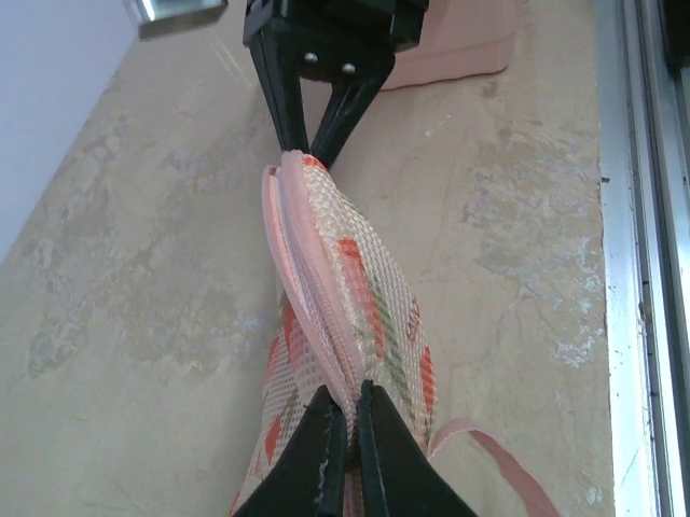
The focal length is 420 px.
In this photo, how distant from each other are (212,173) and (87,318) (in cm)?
20.7

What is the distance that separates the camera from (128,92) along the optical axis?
652 mm

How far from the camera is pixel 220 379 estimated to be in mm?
356

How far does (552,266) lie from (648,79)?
0.191m

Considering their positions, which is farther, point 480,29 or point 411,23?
point 480,29

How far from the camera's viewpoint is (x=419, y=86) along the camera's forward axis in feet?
1.409

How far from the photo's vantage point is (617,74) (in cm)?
35.5

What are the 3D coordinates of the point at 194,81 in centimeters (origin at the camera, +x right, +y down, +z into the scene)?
(-21.7, -25.5, 59.6)

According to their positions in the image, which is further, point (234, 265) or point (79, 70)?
point (79, 70)

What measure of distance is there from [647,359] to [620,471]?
0.229 ft

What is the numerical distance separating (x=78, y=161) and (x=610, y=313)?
0.685m

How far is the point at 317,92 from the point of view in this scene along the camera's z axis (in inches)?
15.92

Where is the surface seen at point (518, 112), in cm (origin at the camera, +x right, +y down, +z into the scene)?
(15.2, -13.1, 37.1)

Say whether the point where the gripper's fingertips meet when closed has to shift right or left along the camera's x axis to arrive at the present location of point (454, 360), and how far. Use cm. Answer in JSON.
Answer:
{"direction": "right", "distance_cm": 7.4}

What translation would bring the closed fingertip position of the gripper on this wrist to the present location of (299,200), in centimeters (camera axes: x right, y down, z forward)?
(-1.4, -4.9, 1.6)

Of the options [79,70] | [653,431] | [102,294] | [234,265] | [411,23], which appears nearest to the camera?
[411,23]

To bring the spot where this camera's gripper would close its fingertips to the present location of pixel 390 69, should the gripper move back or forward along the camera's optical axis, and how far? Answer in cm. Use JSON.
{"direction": "forward", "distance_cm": 12.3}

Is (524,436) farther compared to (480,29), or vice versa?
(480,29)

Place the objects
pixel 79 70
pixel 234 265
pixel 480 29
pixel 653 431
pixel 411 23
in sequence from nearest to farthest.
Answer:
pixel 411 23
pixel 653 431
pixel 480 29
pixel 234 265
pixel 79 70

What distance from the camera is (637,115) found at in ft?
1.091

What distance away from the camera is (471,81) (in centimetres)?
40.7

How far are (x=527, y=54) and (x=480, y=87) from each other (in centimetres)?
5.5

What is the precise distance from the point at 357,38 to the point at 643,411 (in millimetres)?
266

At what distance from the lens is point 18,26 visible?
574mm

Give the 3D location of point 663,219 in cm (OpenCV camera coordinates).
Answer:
(22.2, -2.9, 29.2)

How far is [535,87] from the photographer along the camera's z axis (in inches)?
14.85

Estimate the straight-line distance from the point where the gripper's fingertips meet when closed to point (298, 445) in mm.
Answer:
32
